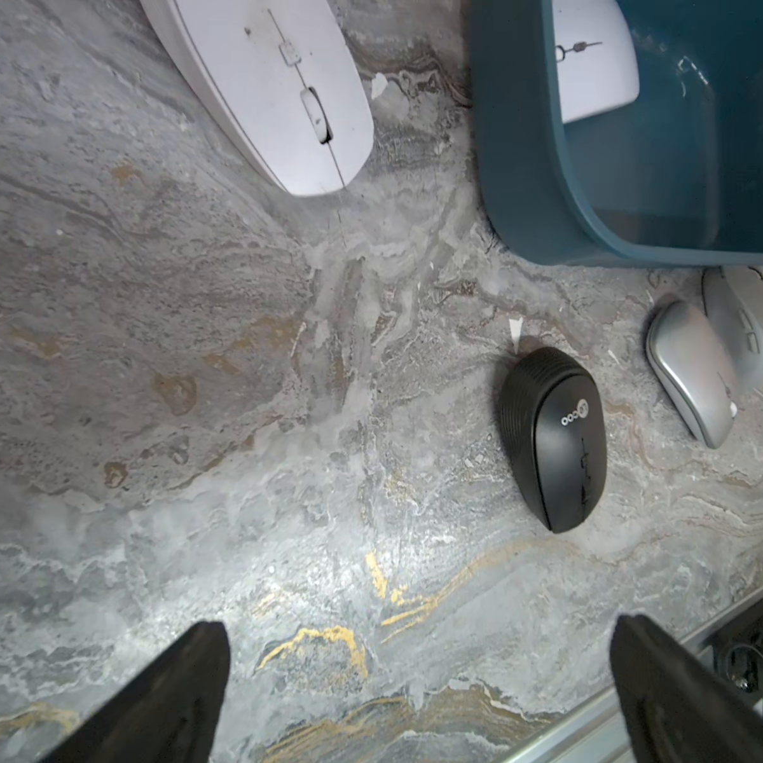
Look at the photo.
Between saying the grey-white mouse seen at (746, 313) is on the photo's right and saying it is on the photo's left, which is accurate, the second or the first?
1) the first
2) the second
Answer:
1
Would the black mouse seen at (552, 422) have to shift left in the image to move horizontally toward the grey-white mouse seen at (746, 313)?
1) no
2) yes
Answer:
1
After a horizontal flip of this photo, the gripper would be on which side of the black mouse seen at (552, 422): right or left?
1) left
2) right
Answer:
2
